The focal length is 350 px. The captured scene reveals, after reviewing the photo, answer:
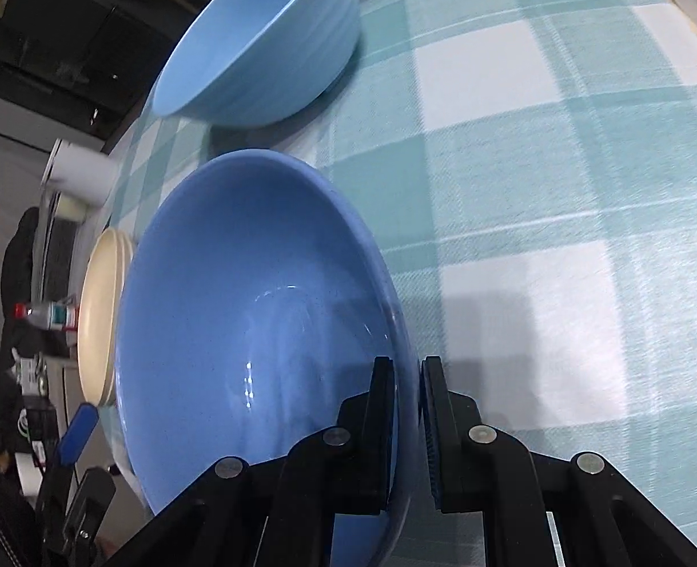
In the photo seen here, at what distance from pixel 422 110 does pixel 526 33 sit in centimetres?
9.0

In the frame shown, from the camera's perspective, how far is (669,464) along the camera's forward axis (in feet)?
0.30

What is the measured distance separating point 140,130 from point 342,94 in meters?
0.47

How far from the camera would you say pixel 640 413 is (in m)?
0.11

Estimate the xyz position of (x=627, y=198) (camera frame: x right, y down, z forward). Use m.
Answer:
(0.128, -0.041, 0.122)

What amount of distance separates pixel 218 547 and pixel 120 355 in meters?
0.15

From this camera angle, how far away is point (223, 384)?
7.13 inches

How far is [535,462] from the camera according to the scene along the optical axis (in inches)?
2.48

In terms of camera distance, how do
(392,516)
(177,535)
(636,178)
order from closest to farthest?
(177,535), (392,516), (636,178)

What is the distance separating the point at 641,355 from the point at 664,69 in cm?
16.4

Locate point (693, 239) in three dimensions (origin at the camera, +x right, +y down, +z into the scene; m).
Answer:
(0.154, -0.021, 0.100)

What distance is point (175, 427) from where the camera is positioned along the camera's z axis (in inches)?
6.33

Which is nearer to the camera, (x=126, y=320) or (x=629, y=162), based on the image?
(x=629, y=162)

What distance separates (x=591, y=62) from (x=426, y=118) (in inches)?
4.28

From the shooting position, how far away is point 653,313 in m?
0.11

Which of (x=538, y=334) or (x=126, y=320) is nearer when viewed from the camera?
(x=538, y=334)

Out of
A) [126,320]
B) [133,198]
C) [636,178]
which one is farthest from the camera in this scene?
[133,198]

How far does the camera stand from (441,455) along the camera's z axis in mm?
68

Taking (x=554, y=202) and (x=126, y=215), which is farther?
(x=126, y=215)

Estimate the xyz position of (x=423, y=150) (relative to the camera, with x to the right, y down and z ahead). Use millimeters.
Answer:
(41, -75, 186)

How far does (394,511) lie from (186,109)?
0.22 m

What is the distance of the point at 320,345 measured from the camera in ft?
0.55

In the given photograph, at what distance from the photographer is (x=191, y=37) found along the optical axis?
0.22m
